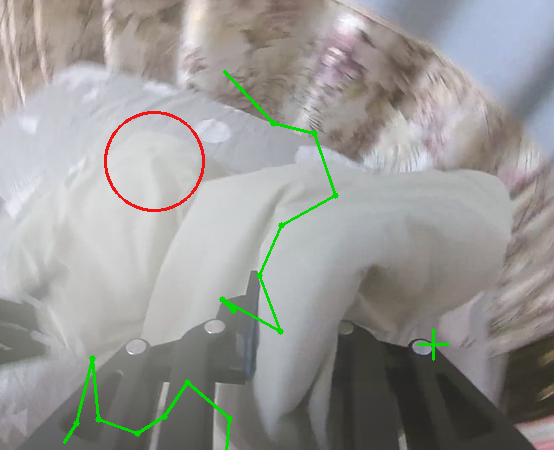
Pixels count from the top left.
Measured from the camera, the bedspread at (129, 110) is 35 centimetres away.
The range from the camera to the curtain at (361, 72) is 36 centimetres.
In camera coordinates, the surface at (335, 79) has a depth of 38 centimetres.
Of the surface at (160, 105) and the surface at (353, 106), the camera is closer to the surface at (160, 105).
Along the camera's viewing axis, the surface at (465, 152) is 37 centimetres out.
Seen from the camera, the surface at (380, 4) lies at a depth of 25 centimetres.
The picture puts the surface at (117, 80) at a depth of 38 centimetres.
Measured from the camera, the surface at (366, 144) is 52 centimetres away.
